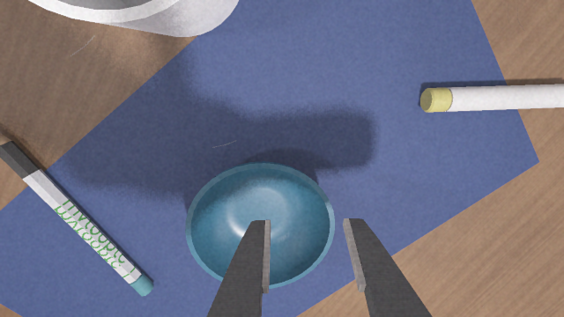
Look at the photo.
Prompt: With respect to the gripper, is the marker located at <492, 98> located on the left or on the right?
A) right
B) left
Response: A)

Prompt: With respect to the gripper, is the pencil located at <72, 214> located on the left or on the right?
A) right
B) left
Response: B)

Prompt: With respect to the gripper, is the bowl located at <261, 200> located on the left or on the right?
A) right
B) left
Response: B)

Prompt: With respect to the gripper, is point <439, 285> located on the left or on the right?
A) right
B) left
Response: A)

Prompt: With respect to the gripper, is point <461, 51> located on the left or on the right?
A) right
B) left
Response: A)

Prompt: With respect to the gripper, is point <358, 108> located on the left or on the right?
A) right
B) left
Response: A)

